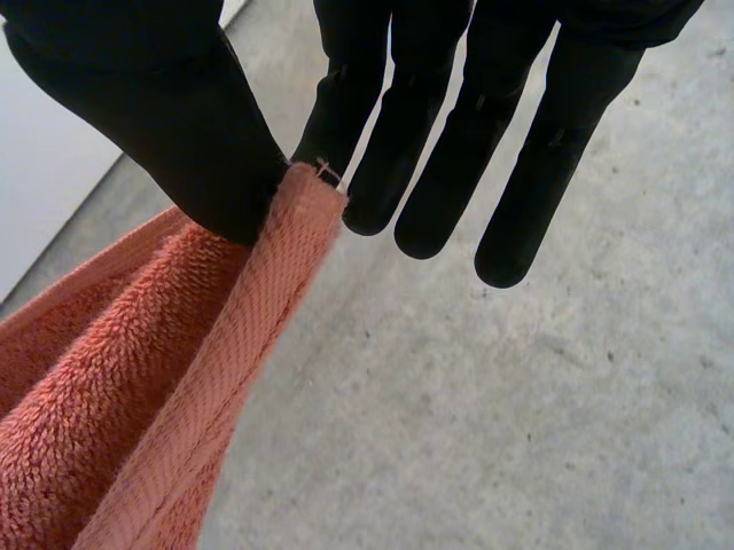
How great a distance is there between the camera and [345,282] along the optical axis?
28.03 inches

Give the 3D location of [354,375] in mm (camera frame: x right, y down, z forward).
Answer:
(-12, 154, 671)

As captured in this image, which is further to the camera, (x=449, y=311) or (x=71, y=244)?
(x=71, y=244)

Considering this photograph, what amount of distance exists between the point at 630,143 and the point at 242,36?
0.767 m

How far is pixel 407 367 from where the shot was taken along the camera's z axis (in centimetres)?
65.6

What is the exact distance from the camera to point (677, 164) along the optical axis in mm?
639

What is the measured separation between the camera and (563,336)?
61.7cm

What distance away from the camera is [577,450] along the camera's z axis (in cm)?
57.5

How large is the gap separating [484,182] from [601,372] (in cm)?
32.0

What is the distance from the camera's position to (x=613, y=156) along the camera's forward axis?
26.07 inches

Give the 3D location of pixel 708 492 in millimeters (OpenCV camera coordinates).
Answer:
(409, 262, 531)

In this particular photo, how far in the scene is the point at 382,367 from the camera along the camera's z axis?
665 mm

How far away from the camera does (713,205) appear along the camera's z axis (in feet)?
2.013

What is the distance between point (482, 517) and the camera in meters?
0.580

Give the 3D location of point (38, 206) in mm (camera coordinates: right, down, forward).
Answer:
(-620, -123, 855)

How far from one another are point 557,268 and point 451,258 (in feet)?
0.495

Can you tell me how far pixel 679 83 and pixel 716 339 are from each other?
0.380m

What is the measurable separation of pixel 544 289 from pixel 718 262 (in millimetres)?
223

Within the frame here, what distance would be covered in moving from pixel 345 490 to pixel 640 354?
0.438 metres

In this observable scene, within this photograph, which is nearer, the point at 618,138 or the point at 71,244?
the point at 618,138
